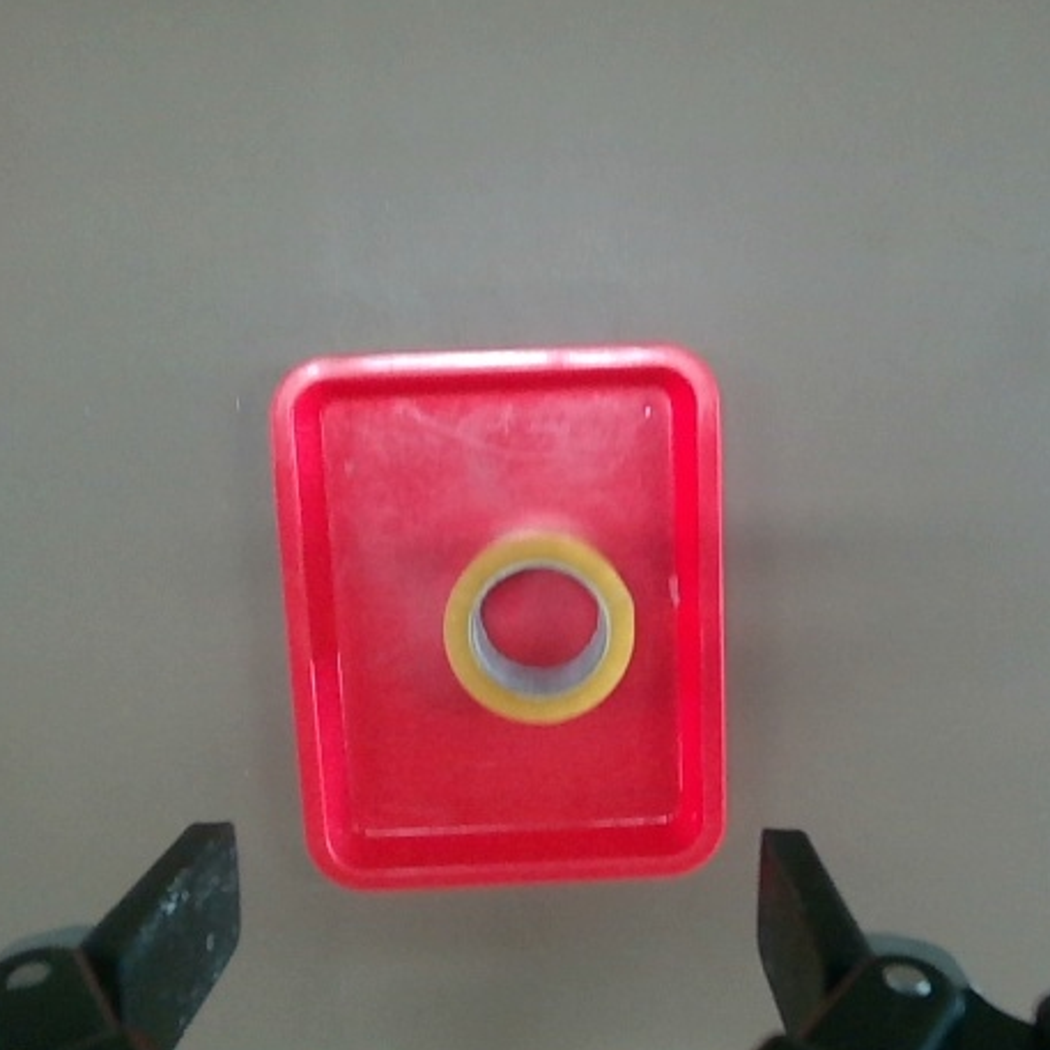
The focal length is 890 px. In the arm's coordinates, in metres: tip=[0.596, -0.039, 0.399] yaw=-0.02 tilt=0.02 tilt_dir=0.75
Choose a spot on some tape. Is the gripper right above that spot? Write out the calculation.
Tape: pixel (527, 695)
Where the gripper would land: (533, 563)
Offset right in the image ≈ -0.004 m
Offset up in the image ≈ -0.077 m
Image right, in the arm's axes = (cos(yaw), sin(yaw)) = (cos(-0.02), sin(-0.02)) = (1.000, -0.020)
Image up, in the arm's axes = (-sin(yaw), cos(yaw)) = (0.020, 1.000)
Move = offset right × image right + offset up × image up = -0.004 × (1.000, -0.020) + (-0.077) × (0.020, 1.000) = (-0.006, -0.077) m
Target = tip + move = (0.596, -0.039) + (-0.006, -0.077) = (0.590, -0.116) m
Distance to move = √((-0.006)² + (-0.077)²) = 0.077 m
Lined up (within 0.02 m)? 0.077 ≥ 0.02, so no
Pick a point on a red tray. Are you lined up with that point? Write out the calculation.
Red tray: pixel (465, 759)
Where the gripper would land: (533, 563)
Offset right in the image ≈ -0.047 m
Offset up in the image ≈ -0.133 m
Image right, in the arm's axes = (cos(yaw), sin(yaw)) = (cos(-0.02), sin(-0.02)) = (1.000, -0.020)
Image up, in the arm's axes = (-sin(yaw), cos(yaw)) = (0.020, 1.000)
Move = offset right × image right + offset up × image up = -0.047 × (1.000, -0.020) + (-0.133) × (0.020, 1.000) = (-0.050, -0.132) m
Target = tip + move = (0.596, -0.039) + (-0.050, -0.132) = (0.546, -0.171) m
Distance to move = √((-0.050)² + (-0.132)²) = 0.141 m
Lined up (within 0.02 m)? 0.141 ≥ 0.02, so no
